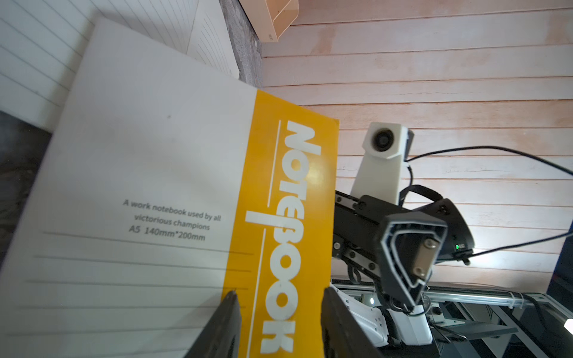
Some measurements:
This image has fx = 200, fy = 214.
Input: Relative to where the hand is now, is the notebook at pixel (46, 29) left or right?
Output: left
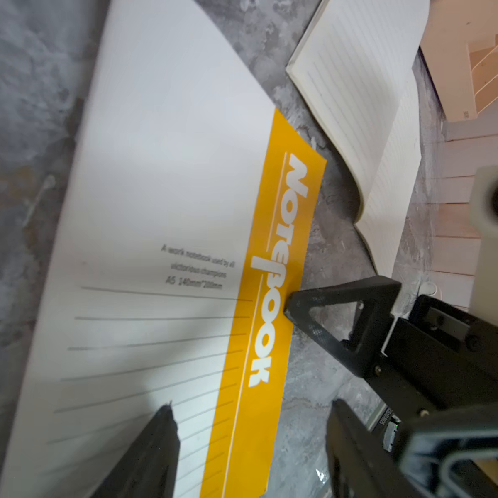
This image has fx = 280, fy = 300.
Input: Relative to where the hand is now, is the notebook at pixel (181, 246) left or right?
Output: left
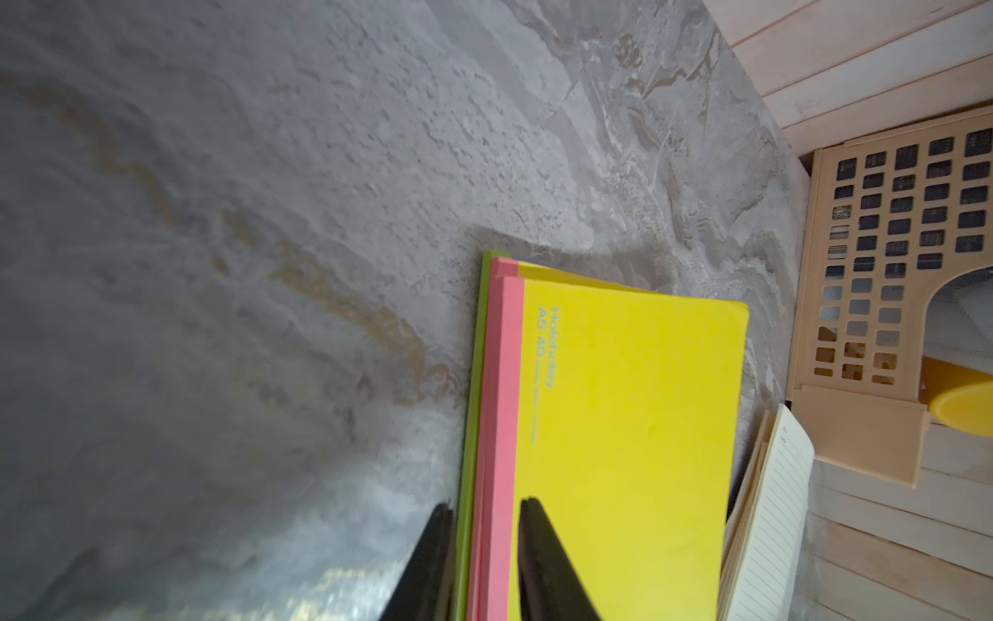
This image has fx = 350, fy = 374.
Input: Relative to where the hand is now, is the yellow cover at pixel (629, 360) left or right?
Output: right
